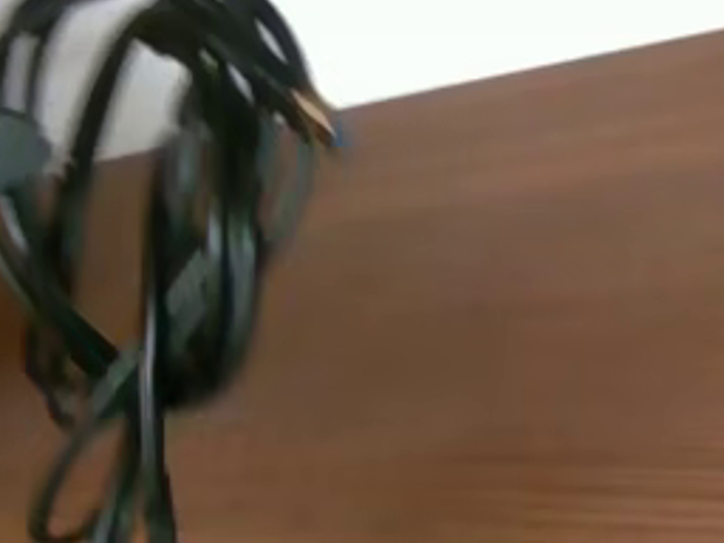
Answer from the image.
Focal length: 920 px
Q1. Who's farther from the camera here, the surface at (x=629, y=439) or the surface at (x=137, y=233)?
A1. the surface at (x=137, y=233)

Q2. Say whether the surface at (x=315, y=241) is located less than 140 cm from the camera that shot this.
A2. yep

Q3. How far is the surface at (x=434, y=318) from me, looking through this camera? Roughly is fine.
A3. ~66 cm

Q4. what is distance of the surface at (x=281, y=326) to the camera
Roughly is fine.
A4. ~74 cm

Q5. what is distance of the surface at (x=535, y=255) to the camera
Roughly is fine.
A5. ~65 cm

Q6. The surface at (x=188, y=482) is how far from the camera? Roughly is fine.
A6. ~69 cm

